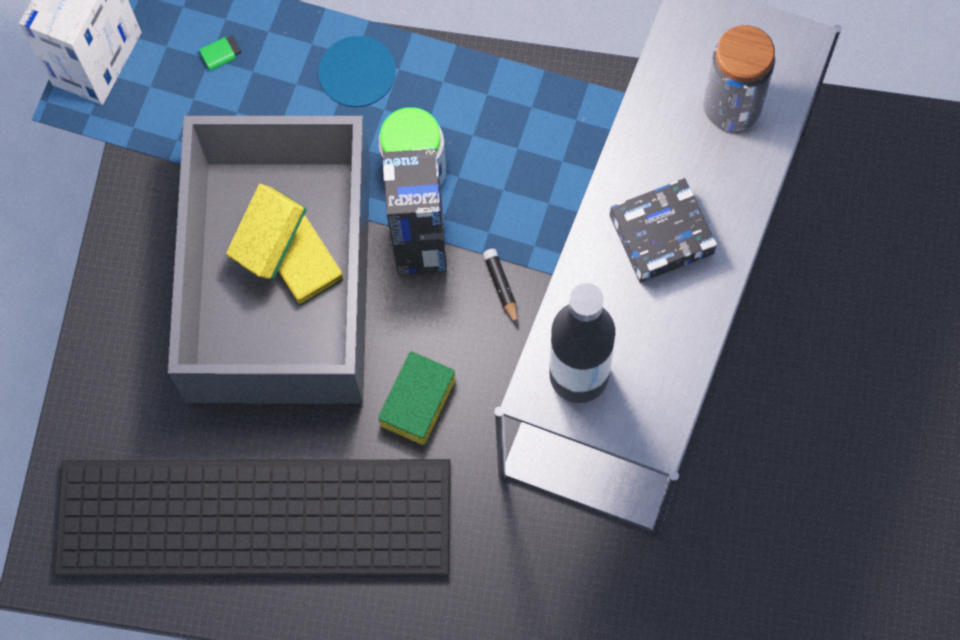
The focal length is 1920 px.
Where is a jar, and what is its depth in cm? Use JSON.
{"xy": [739, 78], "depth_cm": 184.5}
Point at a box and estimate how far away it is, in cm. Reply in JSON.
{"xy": [415, 210], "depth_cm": 202.9}
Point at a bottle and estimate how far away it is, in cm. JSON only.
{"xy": [581, 346], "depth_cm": 172.7}
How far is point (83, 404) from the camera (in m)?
2.17
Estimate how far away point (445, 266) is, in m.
2.19
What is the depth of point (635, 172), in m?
1.95
